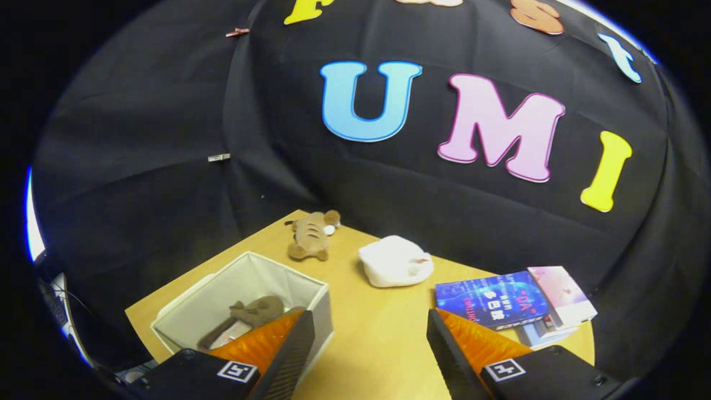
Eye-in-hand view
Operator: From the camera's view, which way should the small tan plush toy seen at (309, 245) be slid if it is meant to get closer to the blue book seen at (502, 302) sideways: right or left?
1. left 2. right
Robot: 2
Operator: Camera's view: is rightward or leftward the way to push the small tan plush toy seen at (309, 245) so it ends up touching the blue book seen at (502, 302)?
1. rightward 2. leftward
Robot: 1
